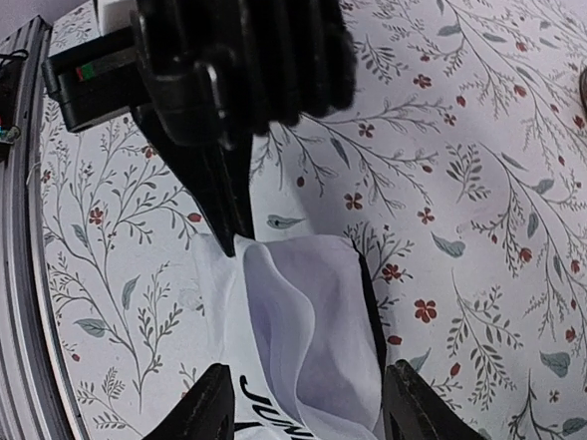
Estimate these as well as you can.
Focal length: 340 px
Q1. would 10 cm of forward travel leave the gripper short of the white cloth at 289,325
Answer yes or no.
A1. No.

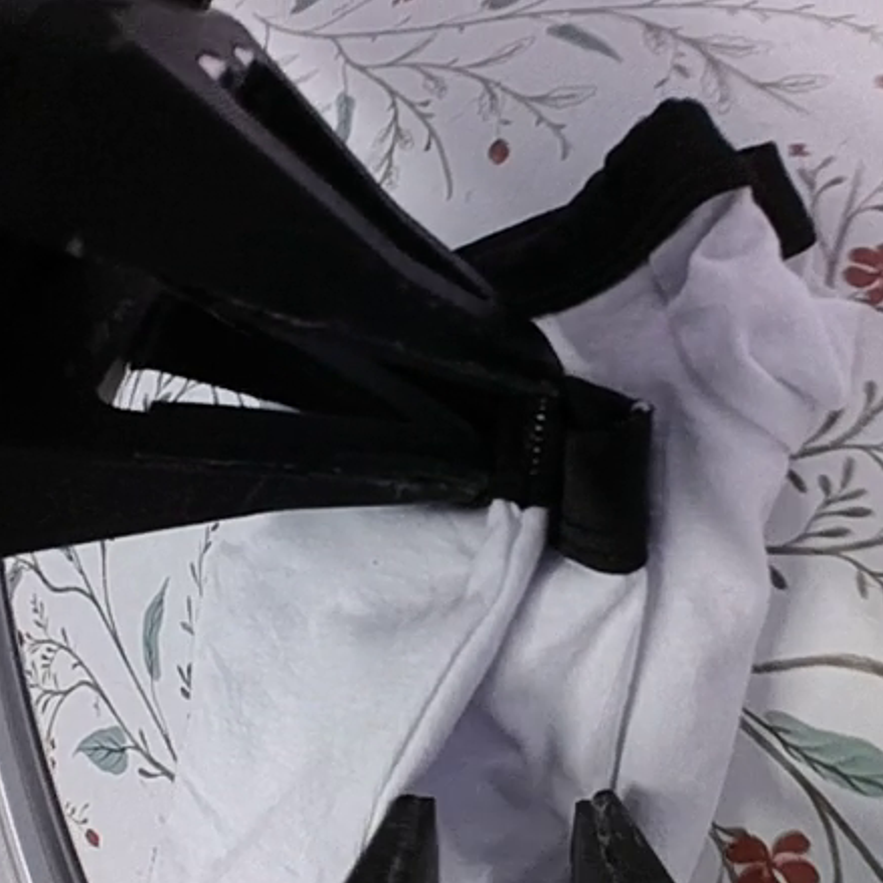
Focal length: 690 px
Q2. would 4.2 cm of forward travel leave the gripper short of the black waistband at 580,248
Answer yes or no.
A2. Yes.

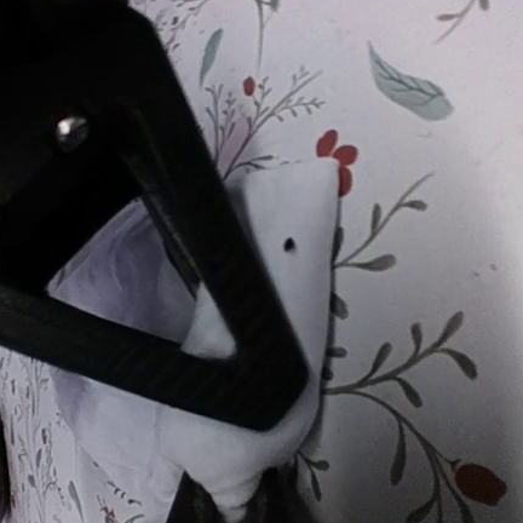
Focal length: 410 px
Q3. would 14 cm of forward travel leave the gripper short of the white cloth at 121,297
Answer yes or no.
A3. No.

